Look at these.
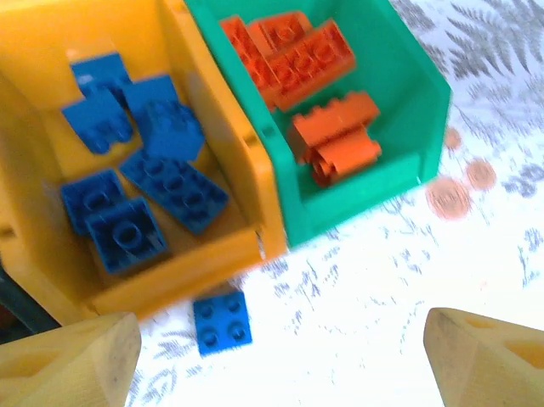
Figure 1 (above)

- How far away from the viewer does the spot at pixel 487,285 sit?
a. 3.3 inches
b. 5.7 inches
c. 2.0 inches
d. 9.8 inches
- d
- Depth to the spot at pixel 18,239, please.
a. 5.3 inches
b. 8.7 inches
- a
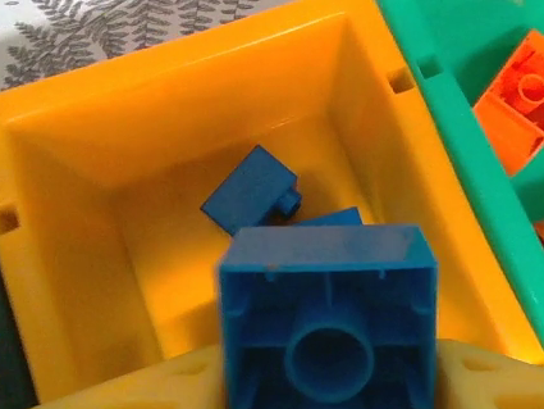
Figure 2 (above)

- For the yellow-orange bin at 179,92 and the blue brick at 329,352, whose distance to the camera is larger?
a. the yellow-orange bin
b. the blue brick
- a
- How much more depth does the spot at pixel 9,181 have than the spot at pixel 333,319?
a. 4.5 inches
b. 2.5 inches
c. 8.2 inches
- b
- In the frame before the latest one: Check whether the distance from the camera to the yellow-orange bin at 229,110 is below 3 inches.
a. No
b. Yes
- a
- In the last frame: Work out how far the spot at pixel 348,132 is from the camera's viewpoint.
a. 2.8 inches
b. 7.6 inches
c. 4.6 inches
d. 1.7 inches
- b
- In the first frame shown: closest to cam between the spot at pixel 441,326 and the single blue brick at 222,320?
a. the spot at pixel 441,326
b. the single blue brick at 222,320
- a
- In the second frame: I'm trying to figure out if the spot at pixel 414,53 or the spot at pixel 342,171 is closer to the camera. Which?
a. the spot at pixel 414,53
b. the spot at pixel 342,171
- a
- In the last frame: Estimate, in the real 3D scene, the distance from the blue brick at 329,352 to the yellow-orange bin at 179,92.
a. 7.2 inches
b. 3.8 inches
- b
